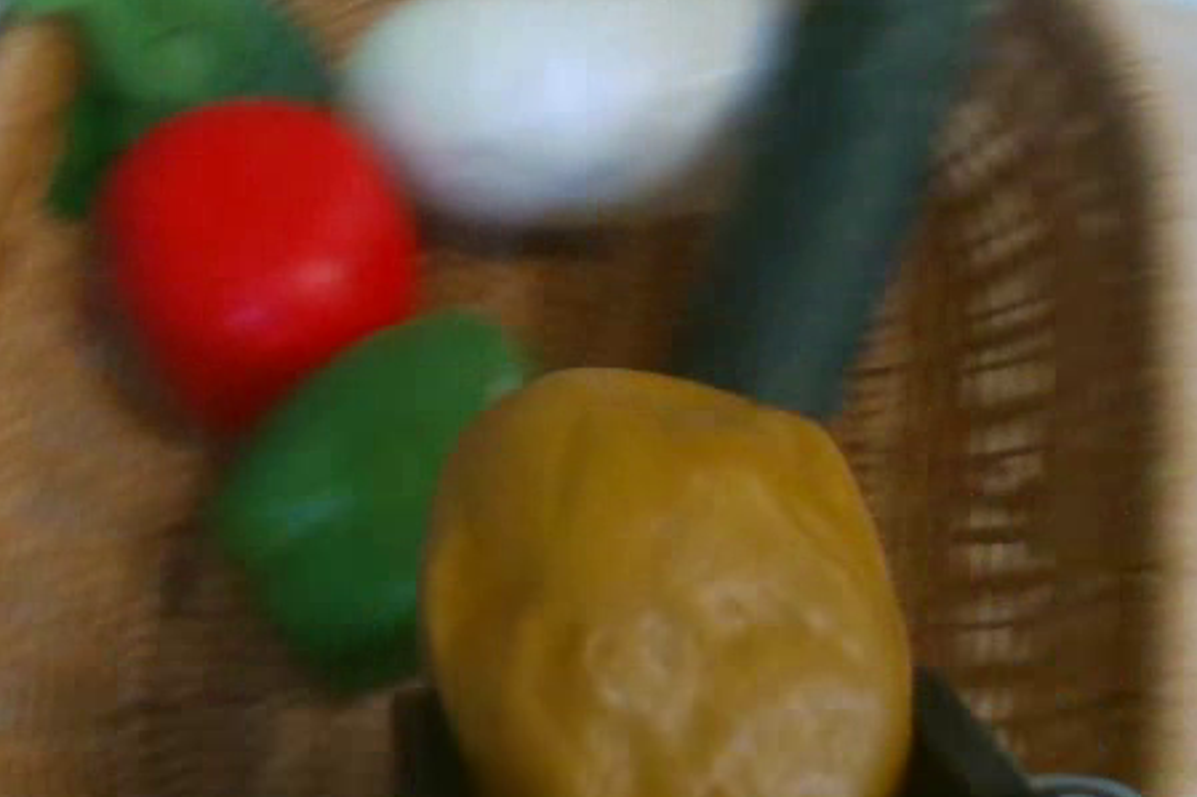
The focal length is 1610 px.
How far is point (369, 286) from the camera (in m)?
0.353
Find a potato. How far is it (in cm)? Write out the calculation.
Position in the image: (670, 686)
Edge pixels: (441, 693), (910, 693)
Size in the image = 910 - 441 = 469 px
Physical size: about 4.7 cm
Distance = focal length * physical size / size in the image = 1610 * 4.7 / 469 = 16.1 cm
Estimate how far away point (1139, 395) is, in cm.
32.5
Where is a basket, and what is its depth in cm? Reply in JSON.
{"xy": [30, 654], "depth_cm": 35.7}
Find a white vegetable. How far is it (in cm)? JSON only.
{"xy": [563, 97], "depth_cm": 36.6}
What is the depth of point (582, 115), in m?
0.367
